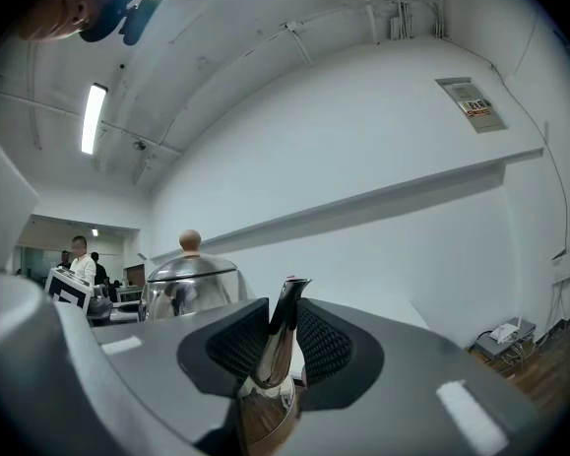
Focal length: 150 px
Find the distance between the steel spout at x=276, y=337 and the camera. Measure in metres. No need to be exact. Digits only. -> 0.10
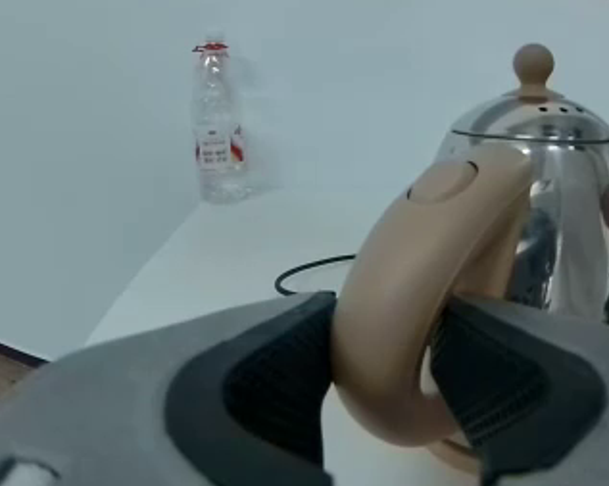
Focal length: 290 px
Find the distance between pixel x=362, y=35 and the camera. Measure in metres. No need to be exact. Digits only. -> 0.46
